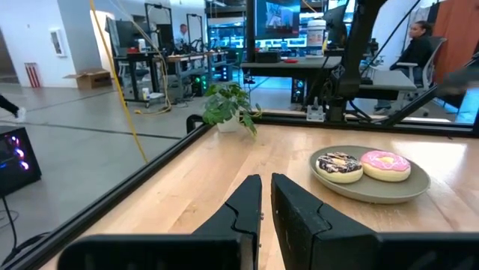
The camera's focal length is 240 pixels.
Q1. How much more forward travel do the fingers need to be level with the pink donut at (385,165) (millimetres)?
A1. 275

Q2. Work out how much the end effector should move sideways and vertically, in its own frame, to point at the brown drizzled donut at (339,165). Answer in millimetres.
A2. right by 158 / down by 133

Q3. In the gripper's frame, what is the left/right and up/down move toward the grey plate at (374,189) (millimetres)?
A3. right by 206 / down by 158

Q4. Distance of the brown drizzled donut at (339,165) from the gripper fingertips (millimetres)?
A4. 349

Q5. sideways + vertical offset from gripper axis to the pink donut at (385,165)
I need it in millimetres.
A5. right by 236 / down by 130

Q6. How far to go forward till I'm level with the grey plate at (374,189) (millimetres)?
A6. 244

